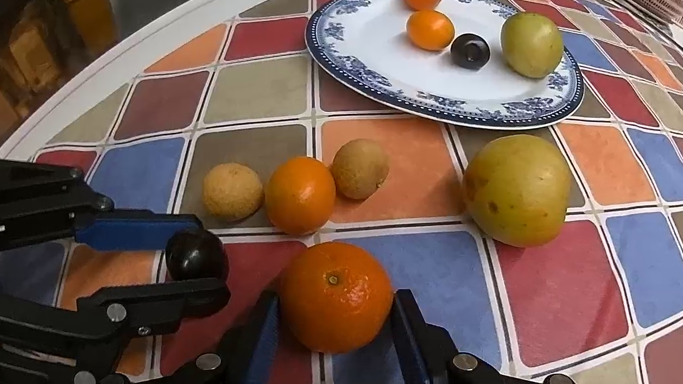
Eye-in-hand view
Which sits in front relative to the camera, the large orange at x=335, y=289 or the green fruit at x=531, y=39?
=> the large orange
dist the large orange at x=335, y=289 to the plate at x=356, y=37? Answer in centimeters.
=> 20.3 cm
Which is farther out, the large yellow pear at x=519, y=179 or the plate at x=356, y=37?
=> the plate
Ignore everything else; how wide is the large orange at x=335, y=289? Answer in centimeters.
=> 3.8 cm
